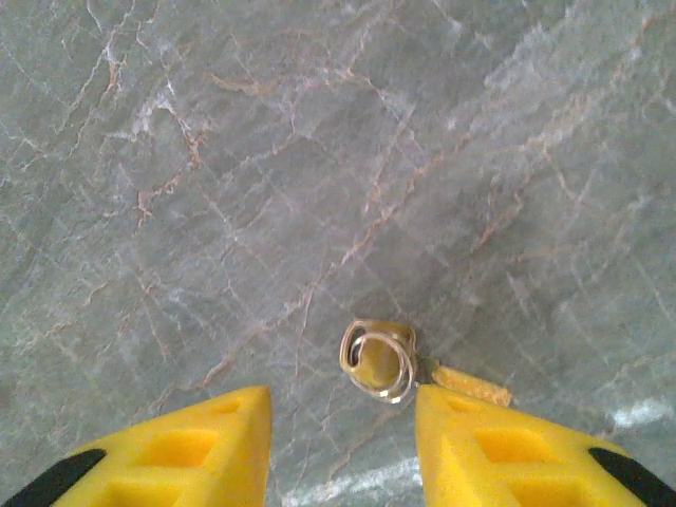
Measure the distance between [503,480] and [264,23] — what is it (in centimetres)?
14.2

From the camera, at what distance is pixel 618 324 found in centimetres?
11.2

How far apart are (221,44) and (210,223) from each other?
0.06 m

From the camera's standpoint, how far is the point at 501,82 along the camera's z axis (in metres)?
0.12

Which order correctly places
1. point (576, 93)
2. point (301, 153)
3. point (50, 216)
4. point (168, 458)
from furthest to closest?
point (50, 216) > point (301, 153) > point (576, 93) > point (168, 458)

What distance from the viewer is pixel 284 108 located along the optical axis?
137mm

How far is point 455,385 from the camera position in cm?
12.7

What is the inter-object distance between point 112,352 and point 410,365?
0.12 meters

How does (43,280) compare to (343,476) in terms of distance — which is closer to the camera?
(343,476)

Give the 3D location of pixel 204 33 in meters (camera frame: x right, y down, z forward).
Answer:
(-0.048, -0.076, 0.143)

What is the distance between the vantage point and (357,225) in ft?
0.43

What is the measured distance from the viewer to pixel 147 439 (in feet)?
0.22

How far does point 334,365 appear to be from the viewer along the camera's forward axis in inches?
5.45

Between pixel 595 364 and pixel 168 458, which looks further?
pixel 595 364

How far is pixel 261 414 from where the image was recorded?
8.4cm

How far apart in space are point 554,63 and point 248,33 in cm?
9.6

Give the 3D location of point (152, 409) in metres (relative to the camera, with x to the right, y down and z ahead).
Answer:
(-0.076, 0.064, 0.164)

